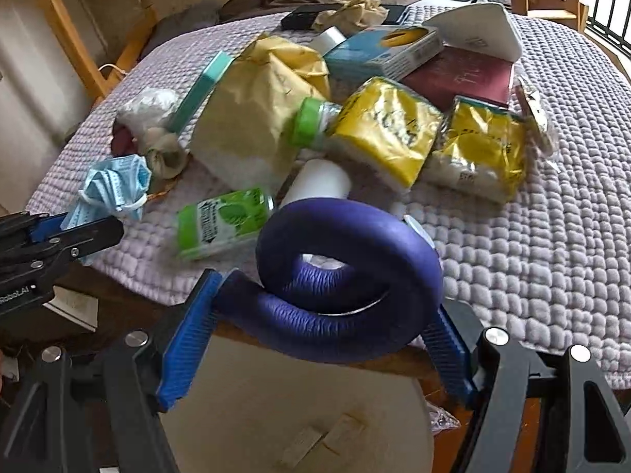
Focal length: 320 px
To slide the dark red book away from the centre of the photo, which side of it should you push on, right or left? Return JSON. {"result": "left"}
If the two vertical halves of the frame changed places, would the dark red book be found to the left of the centre line? Return JSON. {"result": "yes"}
